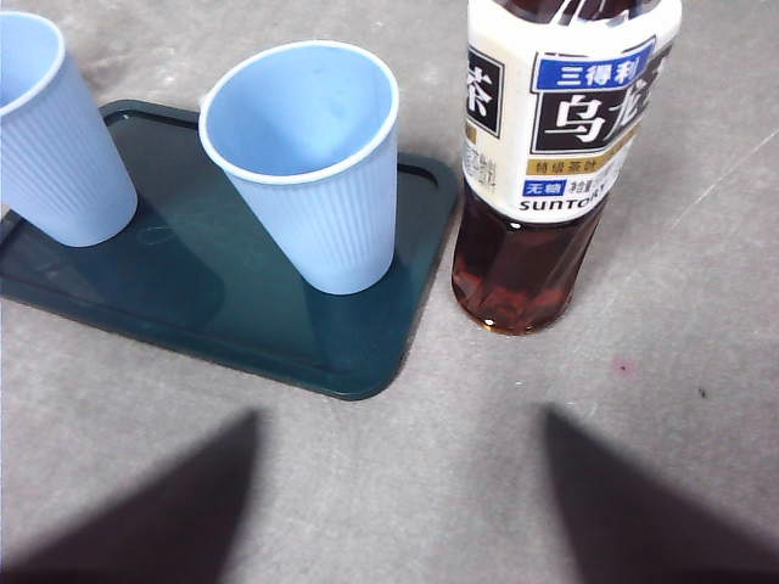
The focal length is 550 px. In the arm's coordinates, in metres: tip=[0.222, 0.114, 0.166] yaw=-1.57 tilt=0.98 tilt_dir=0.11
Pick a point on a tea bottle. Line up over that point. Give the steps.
Tea bottle: pixel (555, 172)
Where the gripper would land: (448, 543)
Offset right in the picture ≈ 0.049 m
Offset up in the picture ≈ 0.092 m
Picture right, in the arm's axes = (cos(yaw), sin(yaw)) = (cos(-1.57), sin(-1.57)) = (0.001, -1.000)
Picture up, in the arm's axes = (-sin(yaw), cos(yaw)) = (1.000, 0.001)
Move = offset right × picture right + offset up × picture up = 0.049 × (0.001, -1.000) + 0.092 × (1.000, 0.001) = (0.092, -0.049) m
Target = tip + move = (0.222, 0.114) + (0.092, -0.049) = (0.314, 0.065) m
Length of the move = √(0.092² + (-0.049)²) = 0.104 m
Lined up before the move (within 0.02 m)? 0.104 ≥ 0.02, so no
